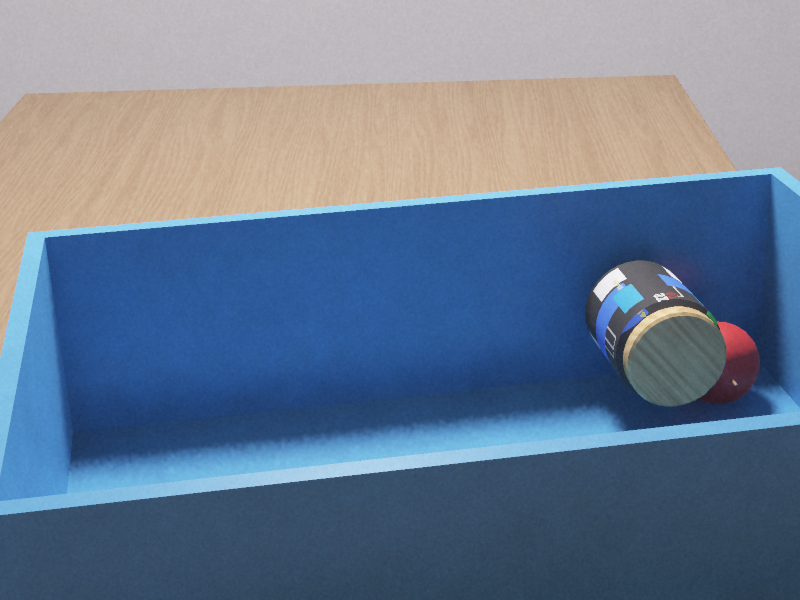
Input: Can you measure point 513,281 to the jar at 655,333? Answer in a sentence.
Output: That's roughly 152 mm.
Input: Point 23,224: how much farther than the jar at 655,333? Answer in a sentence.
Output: Point 23,224 is 543 mm farther back.
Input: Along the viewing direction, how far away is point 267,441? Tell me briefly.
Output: Roughly 1092 mm from the viewpoint.
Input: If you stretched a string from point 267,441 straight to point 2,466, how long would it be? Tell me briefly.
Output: Close to 365 mm.
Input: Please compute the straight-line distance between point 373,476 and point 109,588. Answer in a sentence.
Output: The distance is about 149 mm.
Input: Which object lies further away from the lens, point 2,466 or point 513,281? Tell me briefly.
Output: Point 513,281.
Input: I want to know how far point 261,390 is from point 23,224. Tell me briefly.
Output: Roughly 550 mm in a straight line.
